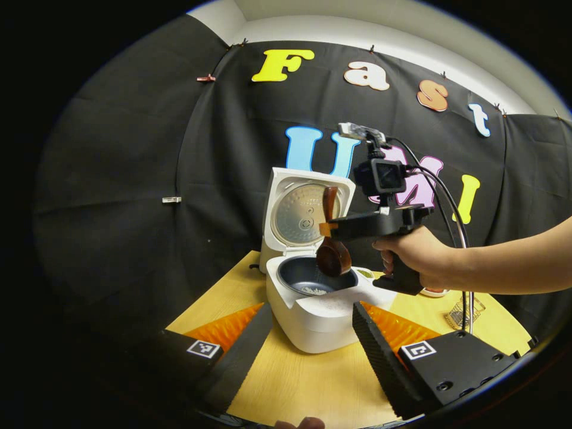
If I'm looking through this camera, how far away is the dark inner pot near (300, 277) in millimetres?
Close to 534 millimeters.
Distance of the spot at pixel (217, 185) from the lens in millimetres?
Depth: 816 millimeters.
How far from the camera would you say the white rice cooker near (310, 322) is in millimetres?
Looks like 258 millimeters.
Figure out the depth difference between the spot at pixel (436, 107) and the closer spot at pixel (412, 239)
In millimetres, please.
385 millimeters.
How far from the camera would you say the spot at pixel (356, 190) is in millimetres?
Somewhere near 776 millimeters.
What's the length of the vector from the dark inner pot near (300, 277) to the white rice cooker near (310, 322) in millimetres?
276 millimeters or so.
